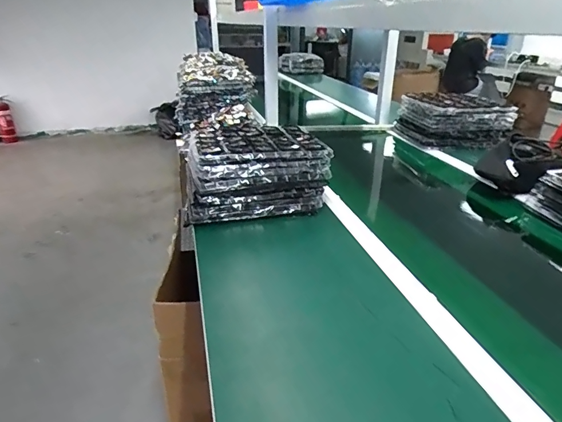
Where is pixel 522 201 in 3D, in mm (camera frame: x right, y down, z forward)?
(536, -21, 876)

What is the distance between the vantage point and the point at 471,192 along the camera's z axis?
3.442ft

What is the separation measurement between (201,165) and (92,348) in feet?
3.035

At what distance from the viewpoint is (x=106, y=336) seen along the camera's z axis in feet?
4.476

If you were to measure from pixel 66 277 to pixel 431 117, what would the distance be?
1.413 meters

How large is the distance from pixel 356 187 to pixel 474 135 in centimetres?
49.3

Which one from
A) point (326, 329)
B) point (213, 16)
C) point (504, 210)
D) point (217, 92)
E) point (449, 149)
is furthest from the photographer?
point (213, 16)

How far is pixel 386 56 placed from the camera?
142.5 cm

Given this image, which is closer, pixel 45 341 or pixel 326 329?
pixel 326 329

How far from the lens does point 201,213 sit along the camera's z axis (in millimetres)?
787

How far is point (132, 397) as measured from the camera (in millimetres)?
1267

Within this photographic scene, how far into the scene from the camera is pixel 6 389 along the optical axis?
126.8 cm

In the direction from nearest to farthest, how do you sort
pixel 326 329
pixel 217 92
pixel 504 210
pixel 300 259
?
1. pixel 326 329
2. pixel 300 259
3. pixel 504 210
4. pixel 217 92

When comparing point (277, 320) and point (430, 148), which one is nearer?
point (277, 320)

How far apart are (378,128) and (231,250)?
3.039 feet

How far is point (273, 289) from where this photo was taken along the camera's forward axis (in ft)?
2.014

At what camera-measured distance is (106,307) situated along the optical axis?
1.407 m

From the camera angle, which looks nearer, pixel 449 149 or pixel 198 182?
pixel 198 182

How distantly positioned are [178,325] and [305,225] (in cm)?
42.8

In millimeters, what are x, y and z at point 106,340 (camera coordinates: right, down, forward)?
(-599, 444, 1358)

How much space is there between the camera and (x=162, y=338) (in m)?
0.983

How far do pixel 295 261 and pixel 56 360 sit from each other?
1092mm

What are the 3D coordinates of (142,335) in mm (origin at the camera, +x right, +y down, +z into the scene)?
(-483, 433, 1373)
